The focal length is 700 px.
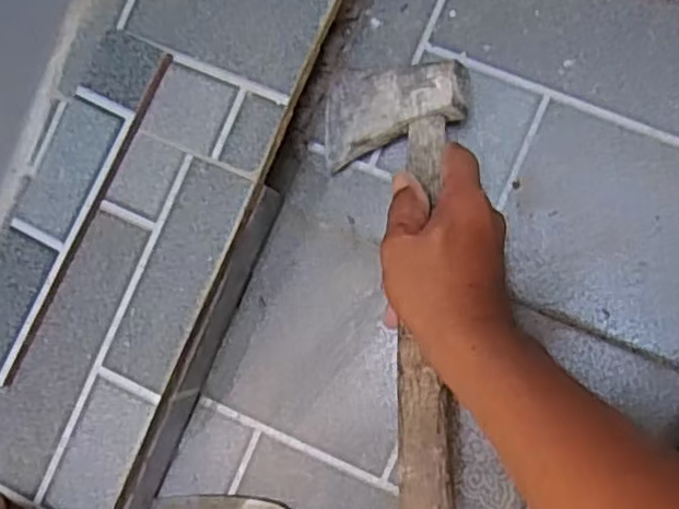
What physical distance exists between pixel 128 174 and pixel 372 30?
20.4 cm

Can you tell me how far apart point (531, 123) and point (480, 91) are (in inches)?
1.75

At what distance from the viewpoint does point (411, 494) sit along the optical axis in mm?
414

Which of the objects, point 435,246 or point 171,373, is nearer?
point 435,246

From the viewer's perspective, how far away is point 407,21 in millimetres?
521

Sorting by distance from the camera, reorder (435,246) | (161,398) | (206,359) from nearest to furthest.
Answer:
(435,246) → (161,398) → (206,359)

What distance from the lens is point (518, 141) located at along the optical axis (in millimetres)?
496

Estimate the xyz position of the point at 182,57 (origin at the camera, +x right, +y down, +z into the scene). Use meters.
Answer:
(-0.105, -0.133, 0.491)

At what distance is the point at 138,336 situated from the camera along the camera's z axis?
475 millimetres

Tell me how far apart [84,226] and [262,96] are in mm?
149

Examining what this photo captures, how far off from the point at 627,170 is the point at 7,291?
43.2 cm

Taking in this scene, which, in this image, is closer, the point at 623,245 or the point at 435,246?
the point at 435,246

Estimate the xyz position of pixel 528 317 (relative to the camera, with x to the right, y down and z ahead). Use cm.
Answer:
(13.4, 4.5, 48.5)

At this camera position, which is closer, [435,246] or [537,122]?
[435,246]

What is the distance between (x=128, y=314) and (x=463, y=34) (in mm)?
307

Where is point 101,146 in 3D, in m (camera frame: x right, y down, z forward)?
(-0.158, -0.072, 0.490)

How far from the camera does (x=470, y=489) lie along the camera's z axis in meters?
0.484

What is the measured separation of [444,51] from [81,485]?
39.1 cm

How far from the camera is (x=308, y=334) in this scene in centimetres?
52.0

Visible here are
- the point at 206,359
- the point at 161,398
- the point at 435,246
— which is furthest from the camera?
the point at 206,359

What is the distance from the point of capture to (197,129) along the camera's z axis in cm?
48.3

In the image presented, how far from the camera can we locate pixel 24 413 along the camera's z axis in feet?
1.607

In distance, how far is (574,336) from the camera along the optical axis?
1.558ft
